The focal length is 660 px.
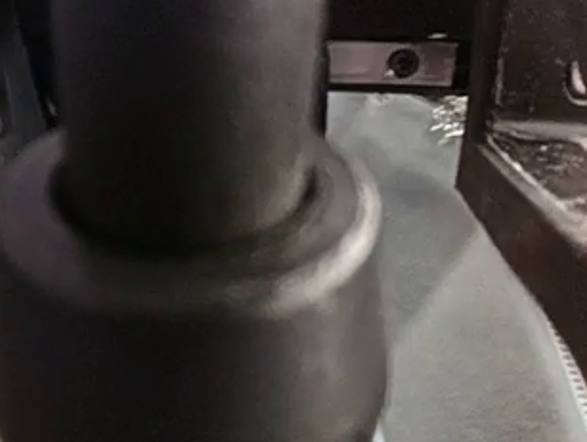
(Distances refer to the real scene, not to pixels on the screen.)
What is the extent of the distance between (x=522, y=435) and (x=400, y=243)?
24.2 centimetres

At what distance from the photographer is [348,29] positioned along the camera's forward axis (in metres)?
0.104

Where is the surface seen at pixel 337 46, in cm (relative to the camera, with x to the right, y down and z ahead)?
(0.8, -2.9, 10.7)

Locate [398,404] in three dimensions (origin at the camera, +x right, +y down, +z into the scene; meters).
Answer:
(0.094, 0.157, 0.553)

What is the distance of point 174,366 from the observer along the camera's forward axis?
0.135 ft

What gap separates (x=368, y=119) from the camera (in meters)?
0.863

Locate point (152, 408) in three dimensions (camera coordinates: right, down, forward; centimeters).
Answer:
(-0.9, 1.2, 4.2)

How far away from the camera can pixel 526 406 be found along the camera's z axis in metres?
0.653

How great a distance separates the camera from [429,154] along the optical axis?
2.924 feet

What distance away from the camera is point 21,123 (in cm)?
9.1

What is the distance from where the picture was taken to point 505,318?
73.3 centimetres

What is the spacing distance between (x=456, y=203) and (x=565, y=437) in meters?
0.327

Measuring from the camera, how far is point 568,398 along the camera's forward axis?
0.706 metres

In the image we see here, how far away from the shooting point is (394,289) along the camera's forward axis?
652 millimetres
